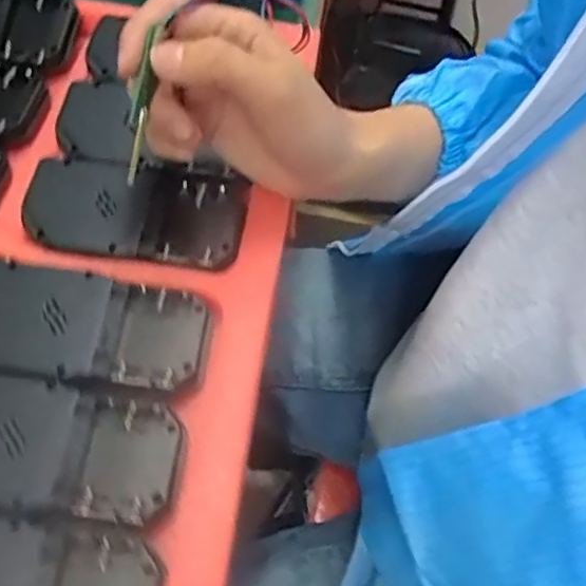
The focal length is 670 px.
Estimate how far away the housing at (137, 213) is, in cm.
35.2
